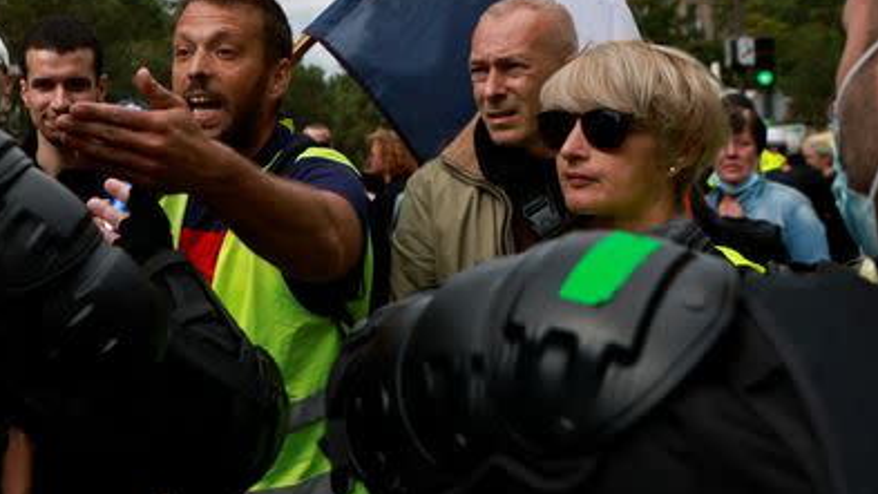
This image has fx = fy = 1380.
<question>Sanity check: how long is the black shoulder pad at x=523, y=363 really?</question>
<answer>226mm</answer>
